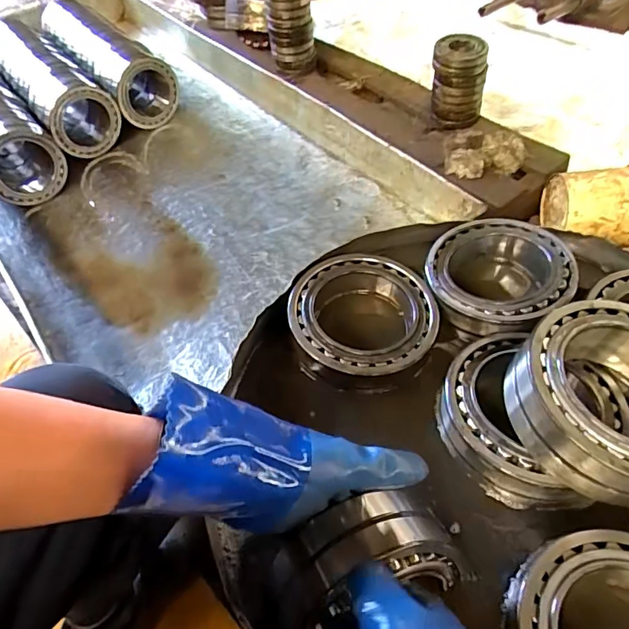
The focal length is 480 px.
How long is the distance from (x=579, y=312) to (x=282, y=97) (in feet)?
2.913

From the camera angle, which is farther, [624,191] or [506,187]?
[506,187]

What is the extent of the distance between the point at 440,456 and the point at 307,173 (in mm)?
737

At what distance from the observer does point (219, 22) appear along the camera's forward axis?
129.8cm

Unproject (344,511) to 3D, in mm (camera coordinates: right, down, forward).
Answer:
(25, 161, 396)

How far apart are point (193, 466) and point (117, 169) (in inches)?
38.44

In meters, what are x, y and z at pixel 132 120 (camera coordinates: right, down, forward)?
(-0.425, -0.453, 1.128)

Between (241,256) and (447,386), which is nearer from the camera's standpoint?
(447,386)

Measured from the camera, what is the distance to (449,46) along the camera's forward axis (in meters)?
1.015

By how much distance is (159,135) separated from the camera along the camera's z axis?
1195 millimetres

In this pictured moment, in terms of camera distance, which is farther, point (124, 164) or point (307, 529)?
point (124, 164)

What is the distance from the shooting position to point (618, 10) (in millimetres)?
1531

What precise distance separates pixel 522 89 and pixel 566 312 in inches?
53.96

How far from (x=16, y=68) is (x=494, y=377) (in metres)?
1.249

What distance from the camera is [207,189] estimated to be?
1030mm

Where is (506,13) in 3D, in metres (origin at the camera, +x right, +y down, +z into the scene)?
(0.574, -0.901, 1.448)

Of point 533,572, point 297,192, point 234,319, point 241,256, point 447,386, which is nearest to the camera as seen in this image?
point 533,572

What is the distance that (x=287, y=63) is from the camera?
1209mm

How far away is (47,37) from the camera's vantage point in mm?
1179

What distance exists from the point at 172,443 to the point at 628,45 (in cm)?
179.9

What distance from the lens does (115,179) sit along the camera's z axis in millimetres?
1076

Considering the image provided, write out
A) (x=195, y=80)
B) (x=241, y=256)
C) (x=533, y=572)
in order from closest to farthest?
(x=533, y=572) → (x=241, y=256) → (x=195, y=80)

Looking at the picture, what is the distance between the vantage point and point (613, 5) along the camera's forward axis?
1.514 m
